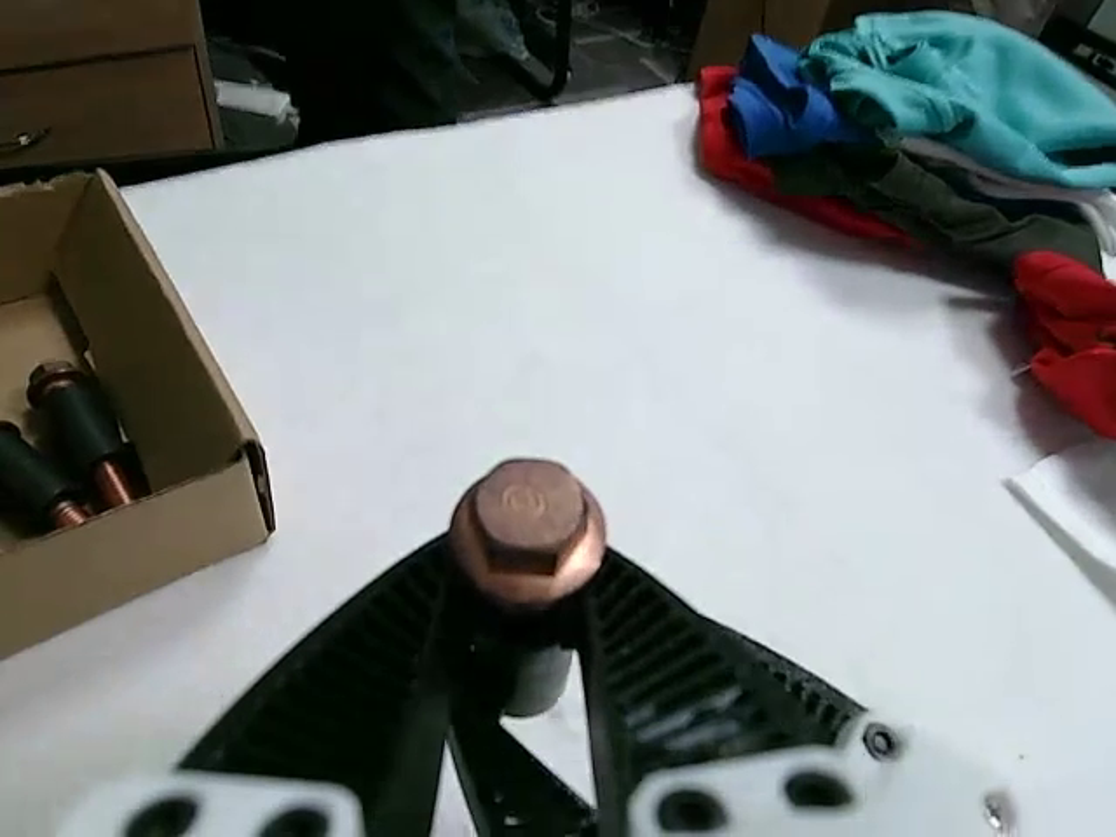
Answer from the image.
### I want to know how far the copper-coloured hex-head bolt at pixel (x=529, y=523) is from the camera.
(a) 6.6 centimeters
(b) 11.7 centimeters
(b) 11.7 centimeters

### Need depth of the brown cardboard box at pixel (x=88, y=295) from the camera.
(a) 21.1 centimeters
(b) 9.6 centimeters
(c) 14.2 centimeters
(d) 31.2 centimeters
(d) 31.2 centimeters

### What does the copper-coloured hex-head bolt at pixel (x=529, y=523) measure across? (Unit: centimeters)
2.2 centimeters

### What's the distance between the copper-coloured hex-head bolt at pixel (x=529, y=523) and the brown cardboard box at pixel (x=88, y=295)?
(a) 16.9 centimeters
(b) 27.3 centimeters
(b) 27.3 centimeters

